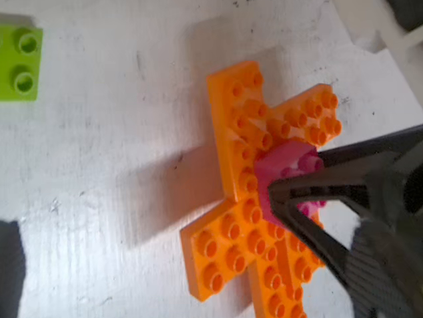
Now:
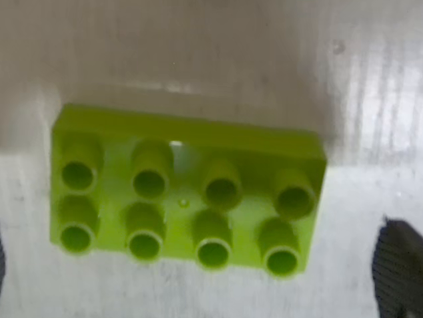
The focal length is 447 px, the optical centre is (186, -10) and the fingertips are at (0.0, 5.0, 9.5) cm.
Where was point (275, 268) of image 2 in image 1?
[22, 89]
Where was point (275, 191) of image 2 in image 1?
[19, 41]
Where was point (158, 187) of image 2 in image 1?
out of view
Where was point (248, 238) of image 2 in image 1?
[5, 77]
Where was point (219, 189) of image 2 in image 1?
out of view
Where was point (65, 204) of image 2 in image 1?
out of view
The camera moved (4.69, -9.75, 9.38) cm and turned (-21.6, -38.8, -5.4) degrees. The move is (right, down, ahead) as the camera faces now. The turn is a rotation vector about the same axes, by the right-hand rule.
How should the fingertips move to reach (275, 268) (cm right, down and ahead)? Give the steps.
Match in image 1: (22, 89)
Lens distortion: small
Corrected for the turn = (22, 89) rotated by (21.6, 38.8, 5.4) degrees = (340, -89)
Disparity in y = -89 − 268 = -357 px
Pixels from centre = -89 − (-10) = -79 px
Depth = (focal length × move down − pixels from centre × move ahead) ÷ disparity = (447 × (-9.75) − (-79) × 9.38) ÷ (-357) = (-4358.25 − (-741.02)) ÷ (-357) = -3617.23 ÷ (-357) = 10.1 cm
Right of the camera ≈ 2.0 cm
Down from the camera ≈ 5.9 cm
Offset = (right, down, depth) − fingertips = (2.0, 5.9, 10.1) − (0.0, 5.0, 9.5) = (2.0, 0.9, 0.6) cm
Would the fingertips close on that exact spot? maybe
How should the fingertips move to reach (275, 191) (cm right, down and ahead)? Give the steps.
Match in image 1: (19, 41)
Lens distortion: small
Corrected for the turn = (19, 41) rotated by (21.6, 38.8, 5.4) degrees = (342, -138)
Disparity in y = -138 − 191 = -329 px
Pixels from centre = -138 − (-10) = -128 px
Depth = (focal length × move down − pixels from centre × move ahead) ÷ disparity = (447 × (-9.75) − (-128) × 9.38) ÷ (-329) = (-4358.25 − (-1200.64)) ÷ (-329) = -3157.61 ÷ (-329) = 9.6 cm
Right of the camera ≈ 1.9 cm
Down from the camera ≈ 4.0 cm
Offset = (right, down, depth) − fingertips = (1.9, 4.0, 9.6) − (0.0, 5.0, 9.5) = (1.9, -1.0, 0.1) cm
Would the fingertips close on that exact spot? maybe
